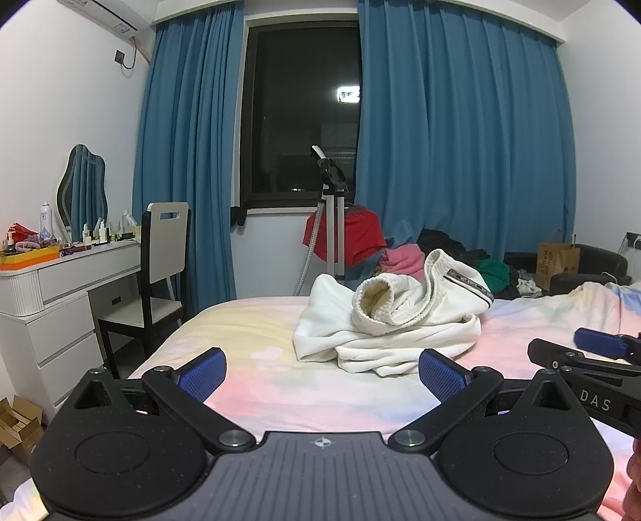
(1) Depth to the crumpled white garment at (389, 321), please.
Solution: about 19.4 inches
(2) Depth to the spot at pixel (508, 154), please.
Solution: about 57.9 inches
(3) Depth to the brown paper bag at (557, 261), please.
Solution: about 50.1 inches
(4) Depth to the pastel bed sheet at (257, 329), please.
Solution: about 24.1 inches
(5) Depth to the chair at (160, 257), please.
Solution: about 50.0 inches
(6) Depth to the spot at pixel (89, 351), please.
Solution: about 38.9 inches
